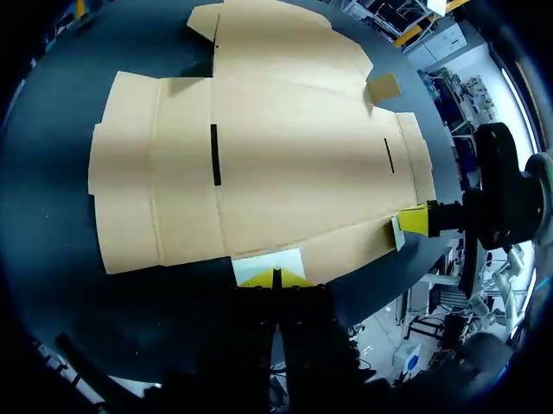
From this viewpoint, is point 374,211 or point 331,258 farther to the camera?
point 374,211

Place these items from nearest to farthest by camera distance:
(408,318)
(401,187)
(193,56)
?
(193,56), (401,187), (408,318)

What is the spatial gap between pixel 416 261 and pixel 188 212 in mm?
271

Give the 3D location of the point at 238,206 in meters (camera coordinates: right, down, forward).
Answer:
(-0.026, 0.003, 0.116)

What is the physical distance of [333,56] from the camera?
181 millimetres

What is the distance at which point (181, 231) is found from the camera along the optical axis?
10.1 centimetres

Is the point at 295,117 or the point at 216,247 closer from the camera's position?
the point at 216,247

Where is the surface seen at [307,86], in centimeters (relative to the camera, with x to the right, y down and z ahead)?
(2.8, -11.4, 15.1)

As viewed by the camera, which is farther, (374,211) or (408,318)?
(408,318)

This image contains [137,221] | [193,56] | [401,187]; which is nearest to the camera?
[137,221]

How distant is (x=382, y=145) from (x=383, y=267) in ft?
0.449

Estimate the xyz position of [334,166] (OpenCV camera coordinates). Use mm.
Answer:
(48, -30, 147)

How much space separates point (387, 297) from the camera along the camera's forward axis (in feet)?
0.533

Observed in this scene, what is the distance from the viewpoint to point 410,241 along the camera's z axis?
0.185 metres

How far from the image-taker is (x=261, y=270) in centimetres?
11.3

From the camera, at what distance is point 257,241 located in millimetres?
118

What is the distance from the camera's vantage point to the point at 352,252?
0.144 meters

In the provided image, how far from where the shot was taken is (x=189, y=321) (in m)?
0.093

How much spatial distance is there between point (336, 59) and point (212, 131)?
204mm

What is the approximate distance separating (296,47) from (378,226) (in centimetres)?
22.5

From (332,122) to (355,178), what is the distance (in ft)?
0.184

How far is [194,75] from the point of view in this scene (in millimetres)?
114

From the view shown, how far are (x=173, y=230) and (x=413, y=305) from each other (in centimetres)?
192.6
